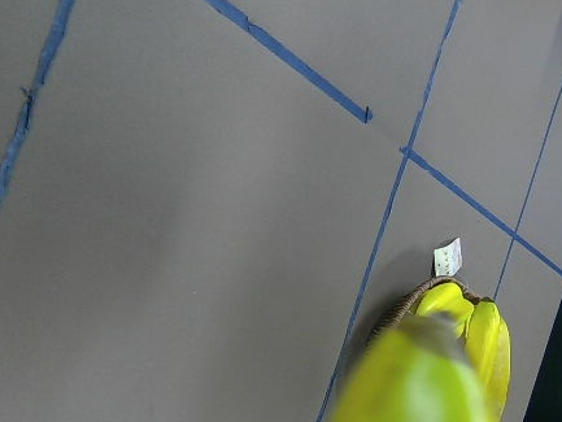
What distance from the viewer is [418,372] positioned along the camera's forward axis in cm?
14.8

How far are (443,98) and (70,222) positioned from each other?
1.505 feet

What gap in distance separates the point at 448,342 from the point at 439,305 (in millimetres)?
482

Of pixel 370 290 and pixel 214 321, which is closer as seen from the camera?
pixel 214 321

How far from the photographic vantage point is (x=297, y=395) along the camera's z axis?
0.585 m

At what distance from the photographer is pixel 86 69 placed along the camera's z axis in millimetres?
358

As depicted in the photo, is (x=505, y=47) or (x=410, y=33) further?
(x=505, y=47)

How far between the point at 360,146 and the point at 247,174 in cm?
15.1

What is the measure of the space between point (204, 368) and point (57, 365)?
129 mm

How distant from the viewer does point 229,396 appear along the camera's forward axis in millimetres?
508

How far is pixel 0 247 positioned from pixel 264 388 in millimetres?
283

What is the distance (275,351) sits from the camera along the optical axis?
0.544 metres

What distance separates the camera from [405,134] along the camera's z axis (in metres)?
0.636

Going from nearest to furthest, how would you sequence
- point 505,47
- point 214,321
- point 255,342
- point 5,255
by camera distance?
point 5,255 → point 214,321 → point 255,342 → point 505,47

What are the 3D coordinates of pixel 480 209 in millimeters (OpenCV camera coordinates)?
(278, -2, 830)

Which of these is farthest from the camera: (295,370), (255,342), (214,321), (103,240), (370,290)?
(370,290)

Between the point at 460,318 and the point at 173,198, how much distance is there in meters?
0.388

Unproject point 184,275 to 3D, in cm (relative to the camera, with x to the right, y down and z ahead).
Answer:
(-7.0, 4.8, 44.4)

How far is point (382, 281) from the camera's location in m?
0.662

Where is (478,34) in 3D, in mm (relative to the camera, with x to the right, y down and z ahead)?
(232, -208, 713)

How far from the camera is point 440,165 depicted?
0.711 metres

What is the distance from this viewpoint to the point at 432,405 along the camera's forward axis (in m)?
0.137

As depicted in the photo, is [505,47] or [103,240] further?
[505,47]
